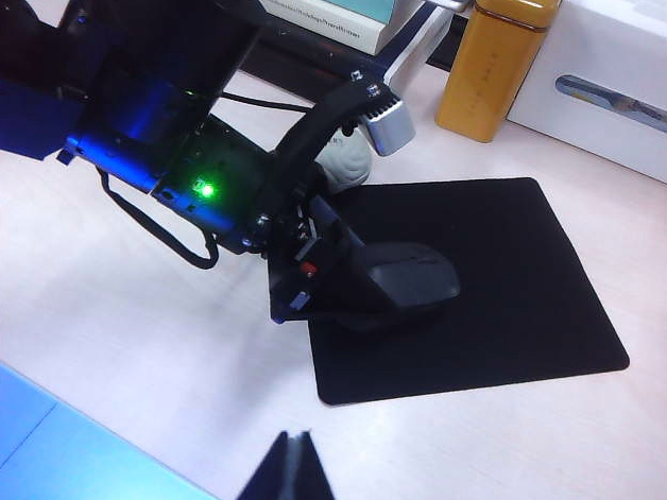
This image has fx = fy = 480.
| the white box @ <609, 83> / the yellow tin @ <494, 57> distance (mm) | 105 |
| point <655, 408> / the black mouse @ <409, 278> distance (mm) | 190 |
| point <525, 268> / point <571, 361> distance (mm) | 77 |
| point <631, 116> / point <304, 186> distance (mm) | 323 |
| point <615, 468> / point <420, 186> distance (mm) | 246 |
